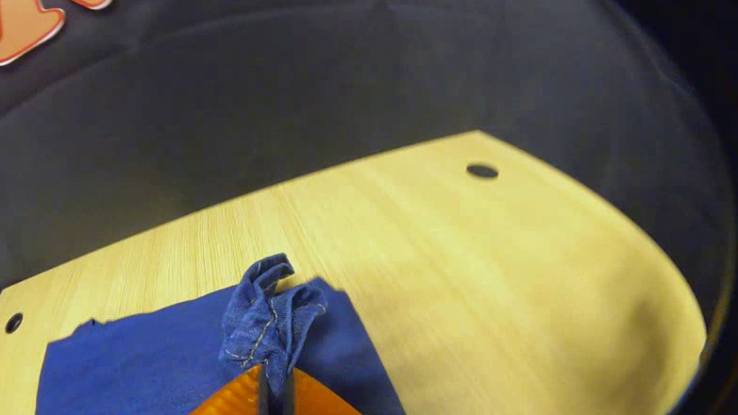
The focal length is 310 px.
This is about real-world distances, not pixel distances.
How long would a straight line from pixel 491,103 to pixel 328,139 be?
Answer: 0.387 m
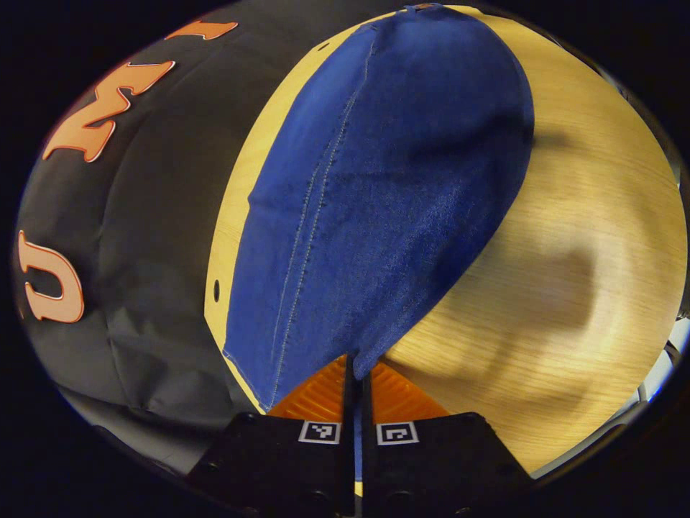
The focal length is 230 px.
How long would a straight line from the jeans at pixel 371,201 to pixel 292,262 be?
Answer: 0.112 m
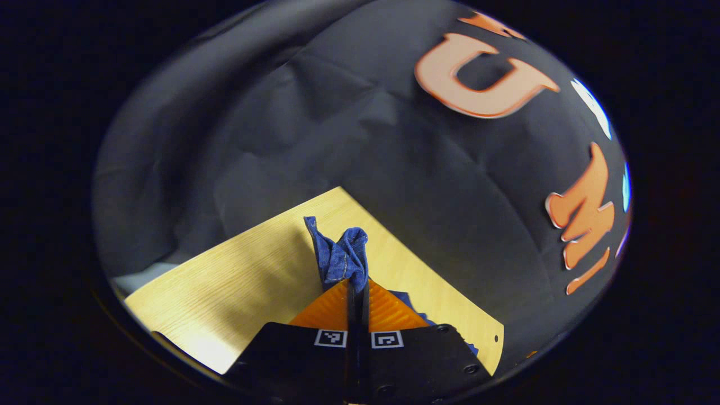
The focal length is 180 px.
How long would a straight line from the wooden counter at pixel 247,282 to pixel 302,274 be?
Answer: 0.098 m
